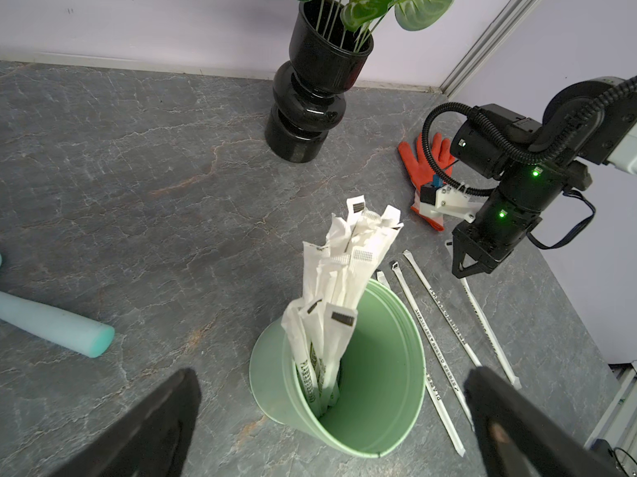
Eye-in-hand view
Sideways adjustment for the pale blue trowel, in centimeters? No need to be exact.

Should be 21cm left.

What is the depth gap between the gripper fingertips and the black vase, along the approach direction only, in centimeters? No need to be exact.

Close to 28cm.

if the hand moves 17cm straight ahead, does it still fall short of the pale blue trowel

Nope.

pointing at the black vase: required horizontal and vertical move
[centimeters] No need to be exact.

1cm left and 9cm up should do it.

